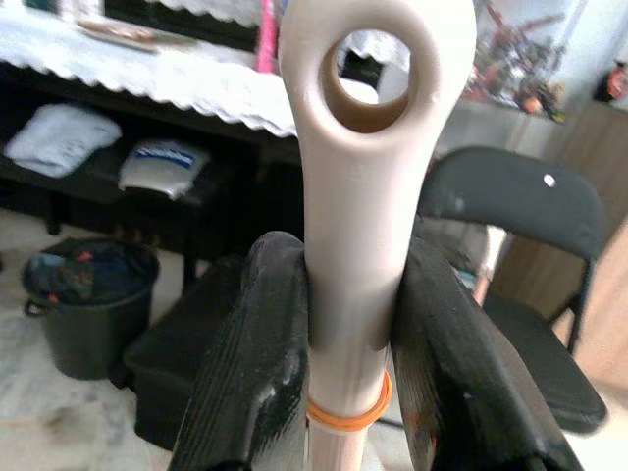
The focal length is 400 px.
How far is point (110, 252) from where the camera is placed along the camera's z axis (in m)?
0.961

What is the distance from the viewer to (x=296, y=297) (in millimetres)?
74

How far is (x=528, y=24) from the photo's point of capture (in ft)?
3.674

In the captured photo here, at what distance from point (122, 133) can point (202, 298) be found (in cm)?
49.9

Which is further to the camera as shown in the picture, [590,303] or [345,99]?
[590,303]

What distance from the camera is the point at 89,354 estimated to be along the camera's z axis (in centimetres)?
90.5

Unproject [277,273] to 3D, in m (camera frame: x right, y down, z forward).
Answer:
(-0.008, 0.008, 0.081)

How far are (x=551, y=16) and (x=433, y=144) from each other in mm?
1348

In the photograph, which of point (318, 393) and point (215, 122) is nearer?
point (318, 393)

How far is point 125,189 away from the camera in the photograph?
0.897 m

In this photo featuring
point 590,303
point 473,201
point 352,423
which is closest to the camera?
point 352,423

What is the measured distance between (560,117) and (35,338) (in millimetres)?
1539

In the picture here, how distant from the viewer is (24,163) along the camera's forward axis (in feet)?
2.960

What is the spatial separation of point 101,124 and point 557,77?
127.3 cm

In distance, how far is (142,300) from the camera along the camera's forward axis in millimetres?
909

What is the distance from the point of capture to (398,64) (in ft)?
3.385

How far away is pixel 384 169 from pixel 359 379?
5.3cm

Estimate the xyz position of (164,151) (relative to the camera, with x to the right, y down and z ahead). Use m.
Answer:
(-0.379, -0.196, 0.980)

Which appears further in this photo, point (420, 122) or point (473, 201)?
point (473, 201)

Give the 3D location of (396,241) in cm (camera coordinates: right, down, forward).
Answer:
(1.5, 0.2, 7.5)

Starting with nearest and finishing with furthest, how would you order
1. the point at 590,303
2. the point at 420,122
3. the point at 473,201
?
the point at 420,122 → the point at 473,201 → the point at 590,303

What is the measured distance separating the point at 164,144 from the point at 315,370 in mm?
1016

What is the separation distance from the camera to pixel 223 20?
41.61 inches
